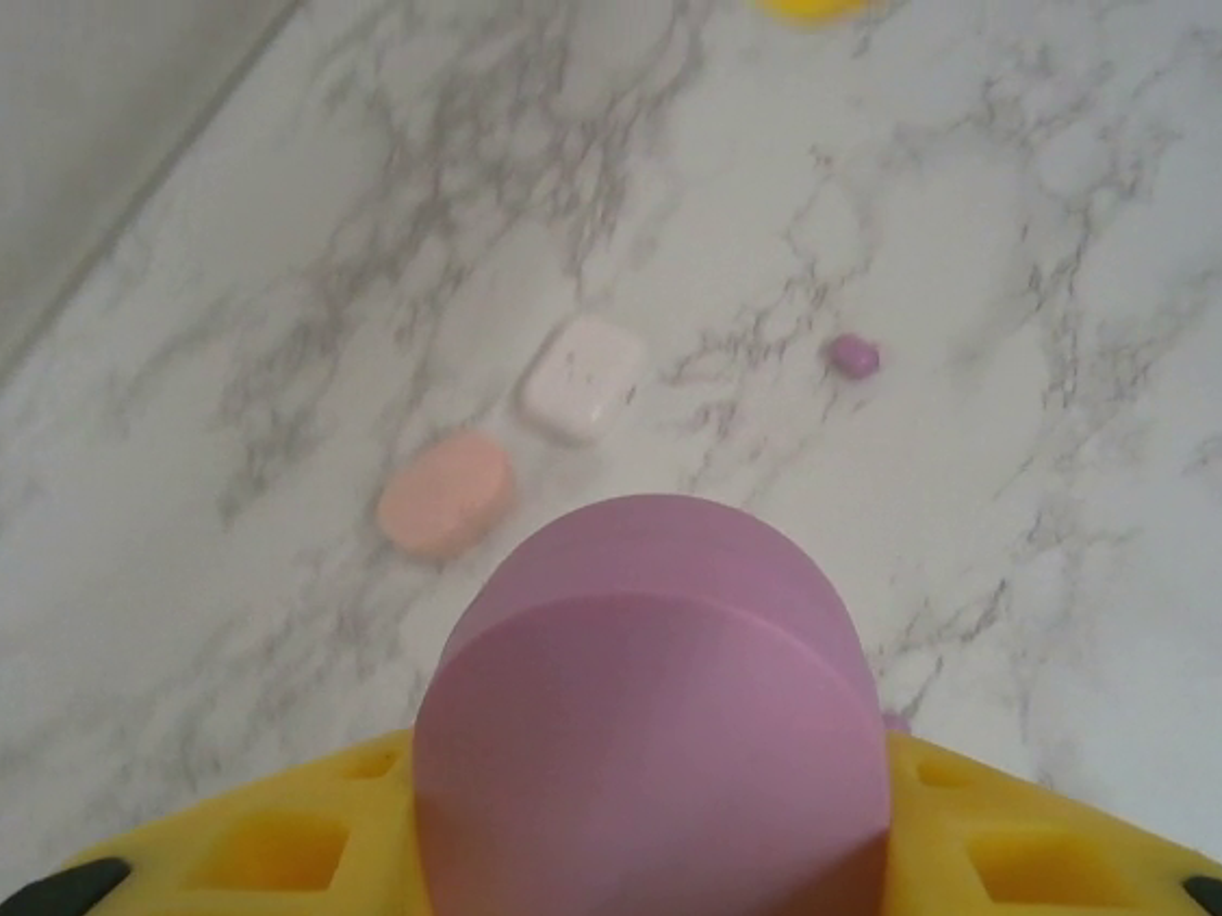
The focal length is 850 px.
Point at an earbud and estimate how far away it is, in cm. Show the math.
Pixel: (851, 354)
Edge pixels: (827, 345), (878, 370)
Size in pixels = √((878 - 827)² + (370 - 345)²) = 57 px
True size ≈ 2.4 cm
Distance = focal length × true size / size in pixels = 850 × 2.4 / 57 = 35.8 cm
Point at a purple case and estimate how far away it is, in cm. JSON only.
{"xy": [652, 793], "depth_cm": 6.5}
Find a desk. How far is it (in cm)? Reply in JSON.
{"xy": [1086, 261], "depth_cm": 37.1}
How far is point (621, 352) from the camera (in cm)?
37.3
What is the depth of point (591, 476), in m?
0.370
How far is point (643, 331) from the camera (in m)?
0.394
